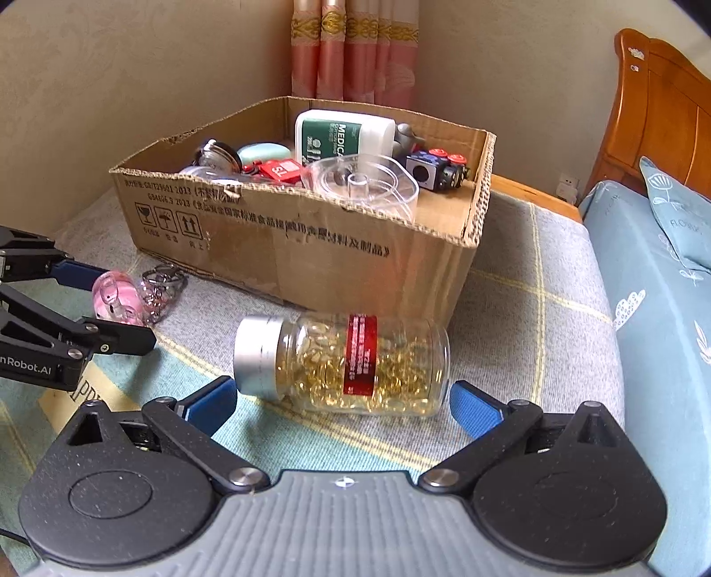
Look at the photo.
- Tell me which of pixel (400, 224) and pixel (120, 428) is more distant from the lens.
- pixel (400, 224)
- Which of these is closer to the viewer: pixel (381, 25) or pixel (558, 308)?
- pixel (558, 308)
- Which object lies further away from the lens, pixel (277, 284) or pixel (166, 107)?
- pixel (166, 107)
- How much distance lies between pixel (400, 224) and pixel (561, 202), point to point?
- 34.5 cm
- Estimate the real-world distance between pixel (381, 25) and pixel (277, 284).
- 80.2 cm
